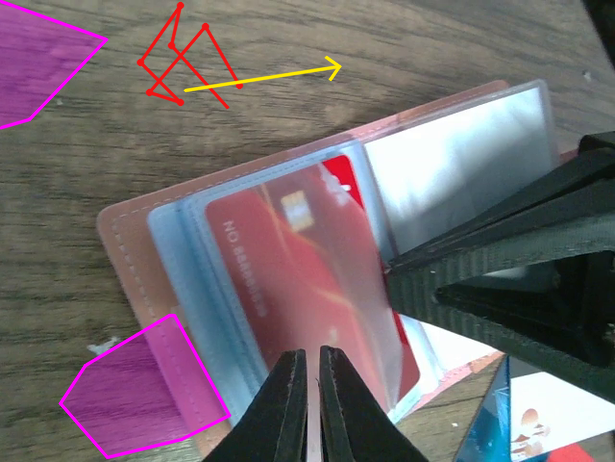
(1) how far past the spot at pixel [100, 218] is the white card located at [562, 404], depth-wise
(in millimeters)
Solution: It's 78 millimetres deeper.
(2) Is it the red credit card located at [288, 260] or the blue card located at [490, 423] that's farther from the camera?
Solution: The blue card is the farther one.
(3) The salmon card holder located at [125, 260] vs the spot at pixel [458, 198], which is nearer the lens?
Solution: The salmon card holder located at [125, 260].
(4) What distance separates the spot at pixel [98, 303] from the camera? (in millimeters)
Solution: It's about 100 millimetres away.
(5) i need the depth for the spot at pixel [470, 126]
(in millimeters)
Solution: It's roughly 130 millimetres from the lens.
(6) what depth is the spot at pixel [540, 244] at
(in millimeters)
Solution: Roughly 97 millimetres from the viewpoint.
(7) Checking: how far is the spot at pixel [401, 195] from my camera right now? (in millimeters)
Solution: 132 millimetres.
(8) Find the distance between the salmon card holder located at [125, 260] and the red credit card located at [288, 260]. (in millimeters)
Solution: They're about 44 millimetres apart.
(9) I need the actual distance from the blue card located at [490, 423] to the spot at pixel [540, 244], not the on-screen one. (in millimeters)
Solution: Roughly 102 millimetres in a straight line.
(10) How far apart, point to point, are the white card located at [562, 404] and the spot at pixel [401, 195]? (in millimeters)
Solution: Best guess: 138 millimetres.
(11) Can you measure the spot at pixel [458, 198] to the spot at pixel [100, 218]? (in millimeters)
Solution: Roughly 115 millimetres in a straight line.
